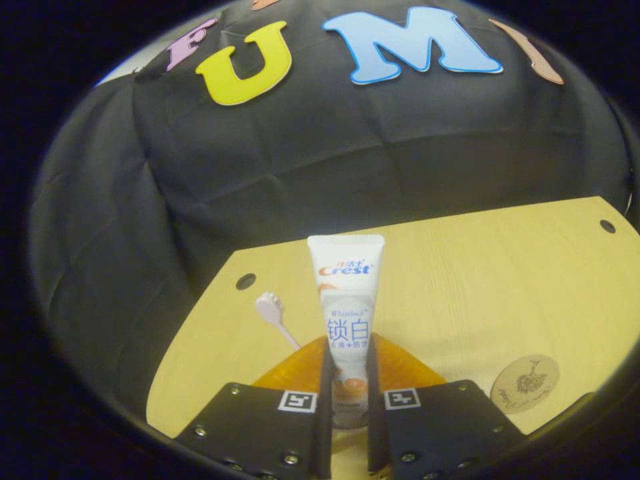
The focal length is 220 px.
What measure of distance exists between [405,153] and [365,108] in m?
0.150

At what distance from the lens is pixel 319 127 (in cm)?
44.8

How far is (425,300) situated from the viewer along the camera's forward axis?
265mm

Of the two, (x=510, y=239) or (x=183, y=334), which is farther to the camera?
(x=183, y=334)

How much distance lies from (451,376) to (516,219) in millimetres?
396

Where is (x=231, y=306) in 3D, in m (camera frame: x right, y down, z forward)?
(-0.188, 0.153, 0.401)

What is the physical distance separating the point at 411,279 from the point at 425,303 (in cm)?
6.0

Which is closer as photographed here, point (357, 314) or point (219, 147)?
point (357, 314)

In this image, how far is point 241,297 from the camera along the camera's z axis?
1.375ft

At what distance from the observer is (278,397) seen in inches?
2.47

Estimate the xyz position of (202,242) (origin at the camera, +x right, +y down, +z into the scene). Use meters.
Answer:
(-0.516, 0.008, 0.836)

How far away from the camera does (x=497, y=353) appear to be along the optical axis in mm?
147

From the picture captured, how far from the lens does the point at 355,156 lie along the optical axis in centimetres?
46.3

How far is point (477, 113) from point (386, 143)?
0.236 m

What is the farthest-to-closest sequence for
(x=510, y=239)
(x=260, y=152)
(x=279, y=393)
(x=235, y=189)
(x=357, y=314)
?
(x=235, y=189) > (x=260, y=152) > (x=510, y=239) > (x=357, y=314) > (x=279, y=393)

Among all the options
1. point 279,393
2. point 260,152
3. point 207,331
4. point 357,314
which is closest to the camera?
point 279,393

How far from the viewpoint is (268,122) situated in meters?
0.474

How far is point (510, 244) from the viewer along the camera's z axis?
0.896 ft

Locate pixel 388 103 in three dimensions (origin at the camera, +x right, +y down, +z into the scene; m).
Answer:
(0.135, -0.343, 0.360)

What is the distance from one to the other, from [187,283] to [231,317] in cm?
66.2

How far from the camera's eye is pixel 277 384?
0.257 feet

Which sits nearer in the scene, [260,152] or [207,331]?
[207,331]

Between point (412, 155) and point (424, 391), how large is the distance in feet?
1.591
